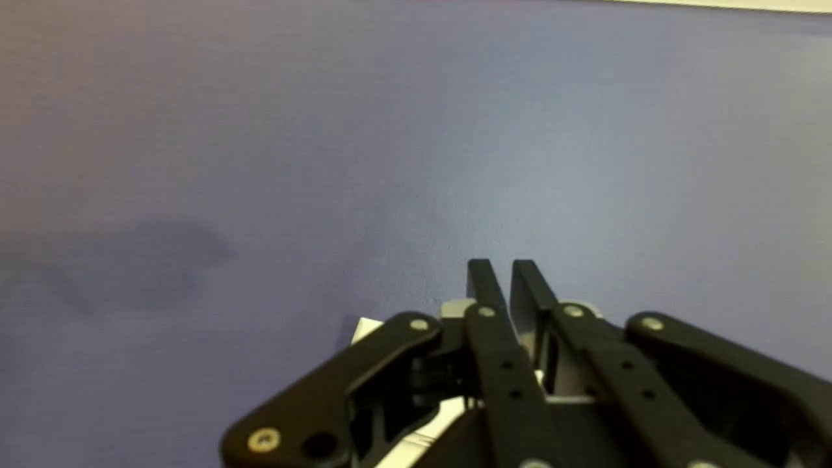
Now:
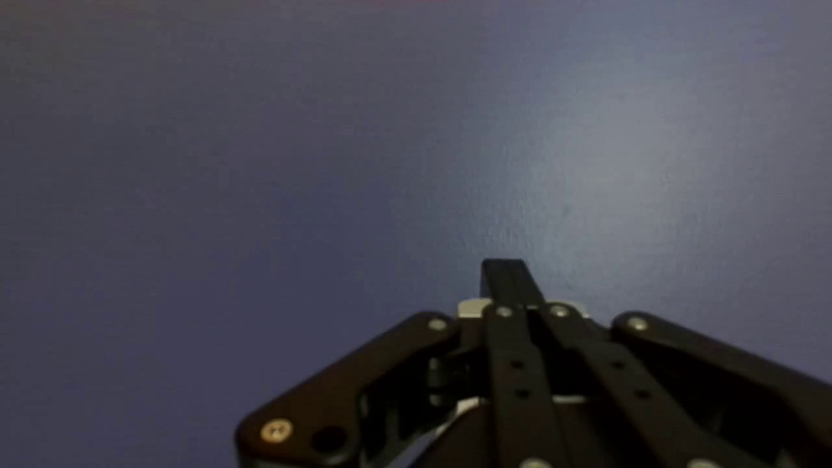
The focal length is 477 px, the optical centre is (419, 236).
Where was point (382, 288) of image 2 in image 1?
[286, 310]
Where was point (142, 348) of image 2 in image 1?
[72, 374]
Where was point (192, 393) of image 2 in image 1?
[117, 410]
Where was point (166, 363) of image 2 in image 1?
[94, 385]
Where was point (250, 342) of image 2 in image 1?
[171, 362]
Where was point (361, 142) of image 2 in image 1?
[271, 190]
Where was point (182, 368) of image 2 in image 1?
[109, 388]
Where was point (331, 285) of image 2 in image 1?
[243, 309]
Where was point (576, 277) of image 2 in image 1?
[445, 292]
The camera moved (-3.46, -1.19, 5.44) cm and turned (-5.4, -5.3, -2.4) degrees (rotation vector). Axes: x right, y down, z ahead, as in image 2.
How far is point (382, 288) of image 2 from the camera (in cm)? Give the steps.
Same point in image 1: (286, 310)
Lens distortion: small
Without the rotation = (286, 310) rotated by (5.4, 5.3, 2.4) degrees = (332, 259)
Parallax in x = 332 - 382 = -50 px
Pixels from centre = 332 - 419 = -87 px
Depth = (focal length · move right - pixels from centre · move ahead) / parallax = (477 · (-3.46) - (-87) · 5.44) / (-50) = (-1650.42 - (-473.28)) / (-50) = -1177.14 / (-50) = 23.5 cm
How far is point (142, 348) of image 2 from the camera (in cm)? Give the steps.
Same point in image 1: (72, 374)
Lens distortion: small
Without the rotation = (72, 374) rotated by (5.4, 5.3, 2.4) degrees = (137, 307)
Parallax in y = 307 - 348 = -41 px
Pixels from centre = 307 - 236 = 71 px
Depth = (focal length · move down - pixels from centre · move ahead) / parallax = (477 · (-1.19) - 71 · 5.44) / (-41) = (-567.63 - 386.24) / (-41) = -953.87 / (-41) = 23.3 cm
